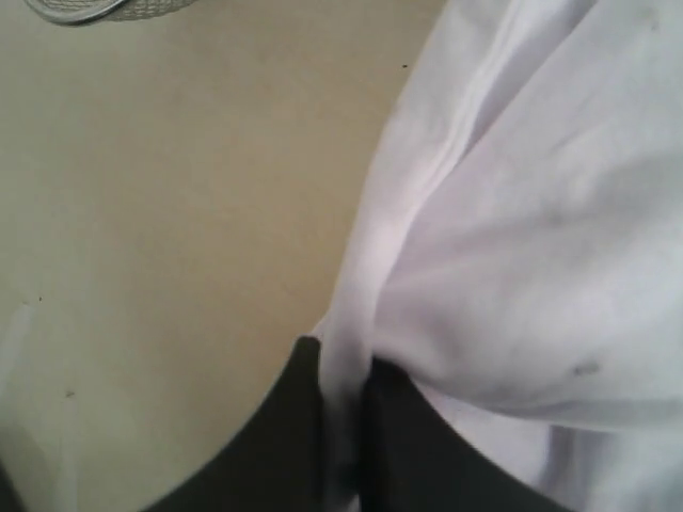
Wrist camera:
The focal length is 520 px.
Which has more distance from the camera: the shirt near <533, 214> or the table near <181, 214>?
Farther: the table
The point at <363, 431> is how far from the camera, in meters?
I'd estimate 0.086 meters.
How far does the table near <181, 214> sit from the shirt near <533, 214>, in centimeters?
~18.0 centimeters
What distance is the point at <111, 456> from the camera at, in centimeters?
That's 27.7 centimeters.
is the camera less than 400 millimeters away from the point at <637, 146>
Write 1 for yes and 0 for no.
1
